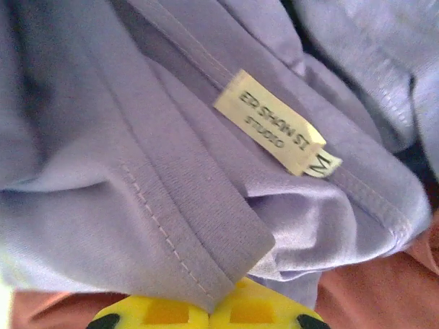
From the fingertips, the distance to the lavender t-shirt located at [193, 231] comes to 3 cm.
